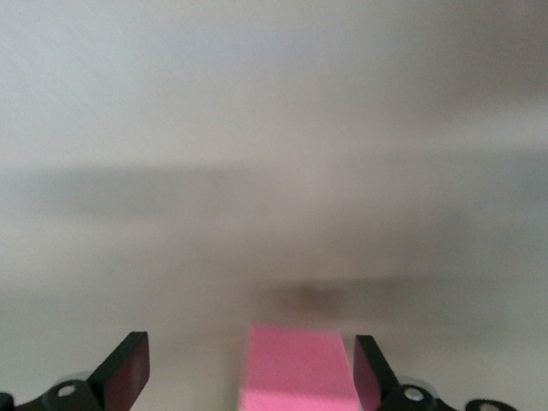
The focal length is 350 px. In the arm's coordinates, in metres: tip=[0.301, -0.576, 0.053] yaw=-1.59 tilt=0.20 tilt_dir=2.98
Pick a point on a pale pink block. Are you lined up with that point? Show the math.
Pale pink block: pixel (298, 389)
Going straight down, the gripper lands at: (260, 289)
Gap right in the image ≈ 0.021 m
Gap up in the image ≈ -0.018 m
Image right, in the arm's axes = (cos(yaw), sin(yaw)) = (cos(-1.59), sin(-1.59)) = (-0.019, -1.000)
Image up, in the arm's axes = (-sin(yaw), cos(yaw)) = (1.000, -0.019)
Move = gap right × image right + gap up × image up = 0.021 × (-0.019, -1.000) + (-0.018) × (1.000, -0.019) = (-0.018, -0.021) m
Goal = tip + move = (0.301, -0.576) + (-0.018, -0.021) = (0.283, -0.597) m
Length of the move = √((-0.018)² + (-0.021)²) = 0.028 m
Lined up (within 0.02 m)? 0.028 ≥ 0.02, so no
